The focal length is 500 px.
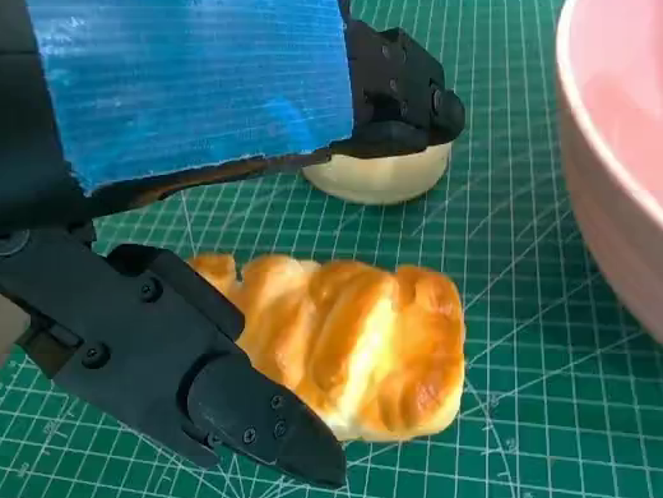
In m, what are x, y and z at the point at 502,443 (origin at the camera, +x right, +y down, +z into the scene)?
(0.056, 0.064, 0.163)

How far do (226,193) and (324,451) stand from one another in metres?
0.18

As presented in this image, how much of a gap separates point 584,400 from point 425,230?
92mm

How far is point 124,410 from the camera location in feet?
0.26

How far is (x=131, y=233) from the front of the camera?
0.847 feet

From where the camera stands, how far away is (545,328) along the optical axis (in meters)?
0.18

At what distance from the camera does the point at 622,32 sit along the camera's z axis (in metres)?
0.16

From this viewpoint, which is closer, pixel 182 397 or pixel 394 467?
pixel 182 397

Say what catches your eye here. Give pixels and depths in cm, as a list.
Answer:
- long golden bread [344,340]: 14.7 cm

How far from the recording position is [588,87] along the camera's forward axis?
14.8 centimetres

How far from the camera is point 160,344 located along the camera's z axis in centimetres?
8.3

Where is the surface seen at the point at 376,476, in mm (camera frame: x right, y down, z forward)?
(15, 75, 166)

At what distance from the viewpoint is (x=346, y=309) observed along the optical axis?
0.15m

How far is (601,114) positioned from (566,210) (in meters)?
0.05

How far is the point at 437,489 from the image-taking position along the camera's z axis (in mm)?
159

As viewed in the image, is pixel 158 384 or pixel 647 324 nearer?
pixel 158 384

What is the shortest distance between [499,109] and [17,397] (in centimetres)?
26.0

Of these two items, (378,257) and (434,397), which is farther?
(378,257)
